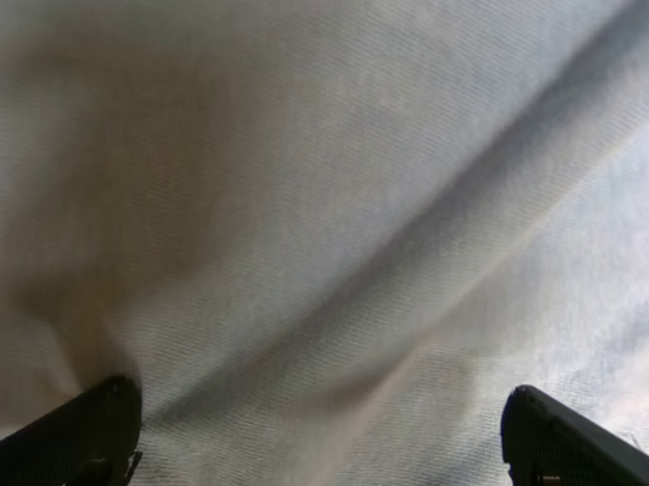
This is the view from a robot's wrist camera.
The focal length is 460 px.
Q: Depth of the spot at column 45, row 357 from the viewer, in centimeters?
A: Somewhere near 9.3 centimeters.
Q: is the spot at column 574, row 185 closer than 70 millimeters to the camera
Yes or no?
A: no
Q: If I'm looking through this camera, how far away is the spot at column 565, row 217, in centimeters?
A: Estimated at 10.6 centimeters.
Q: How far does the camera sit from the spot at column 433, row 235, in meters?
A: The depth is 0.101 meters.
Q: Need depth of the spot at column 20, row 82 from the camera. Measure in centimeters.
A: About 8.0 centimeters from the camera.
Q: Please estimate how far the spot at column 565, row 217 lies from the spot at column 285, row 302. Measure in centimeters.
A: Around 6.7 centimeters.
